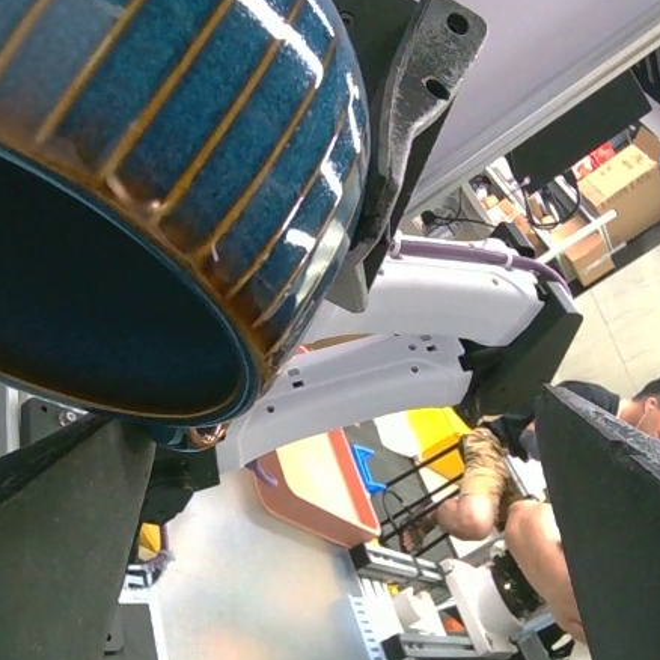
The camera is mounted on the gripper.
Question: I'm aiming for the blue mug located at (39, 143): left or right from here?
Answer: left

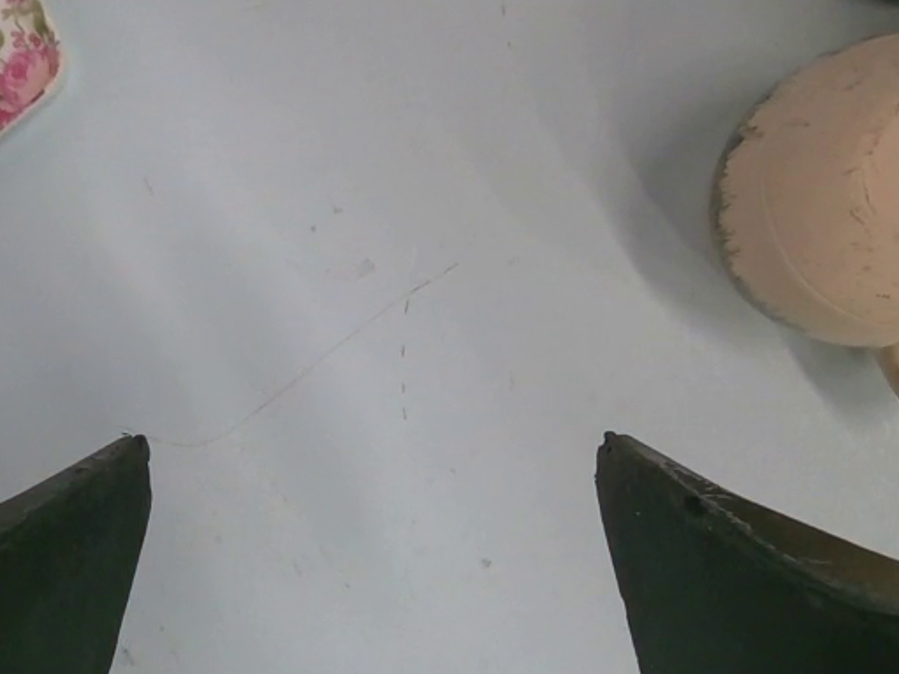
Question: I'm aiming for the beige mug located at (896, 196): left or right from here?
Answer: right

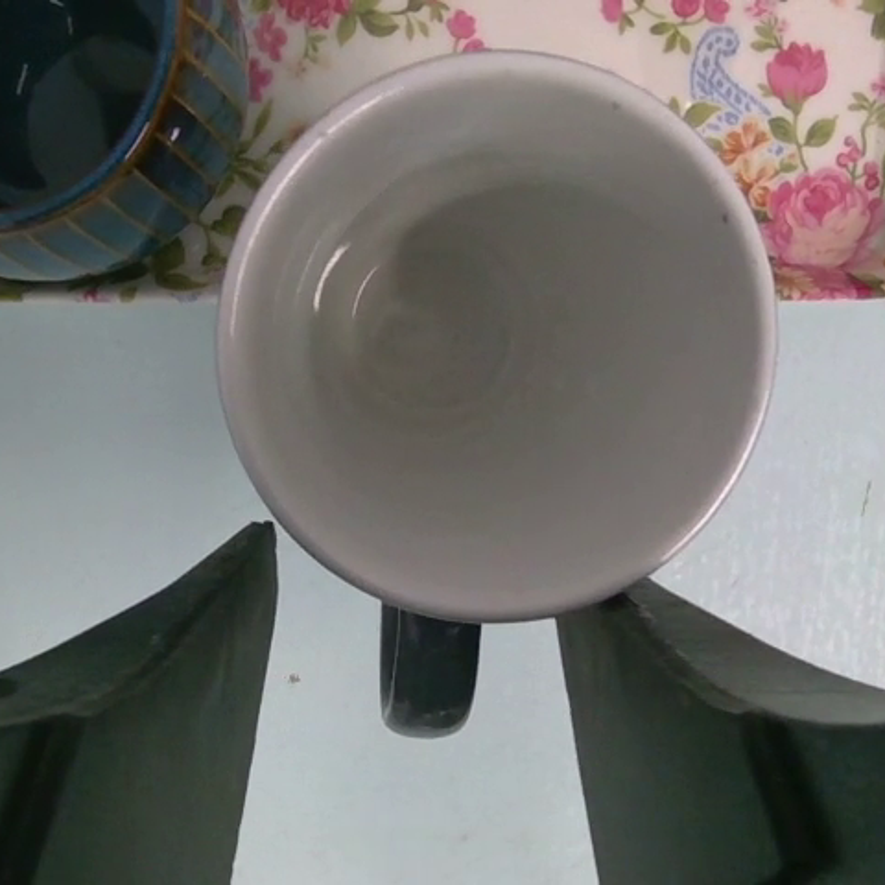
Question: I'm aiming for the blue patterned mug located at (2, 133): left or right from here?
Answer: left

